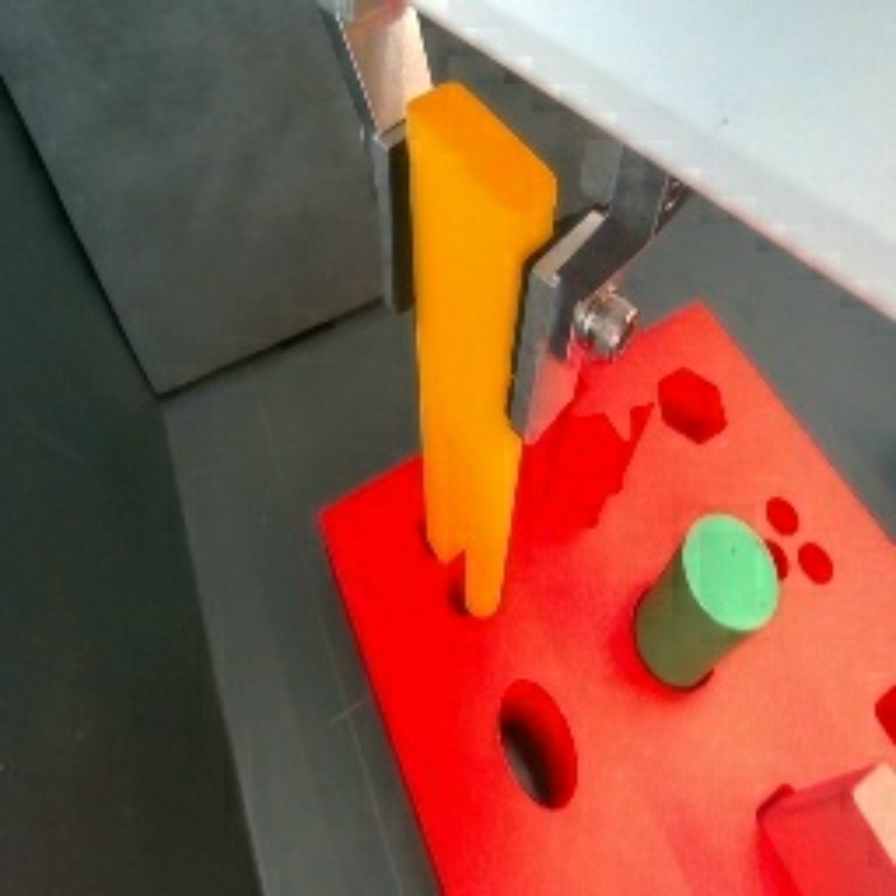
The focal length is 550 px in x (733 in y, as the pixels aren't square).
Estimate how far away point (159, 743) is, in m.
0.210
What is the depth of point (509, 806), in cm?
20.0
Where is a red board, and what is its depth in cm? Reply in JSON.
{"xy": [663, 789], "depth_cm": 20.3}
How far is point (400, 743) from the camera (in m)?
0.208
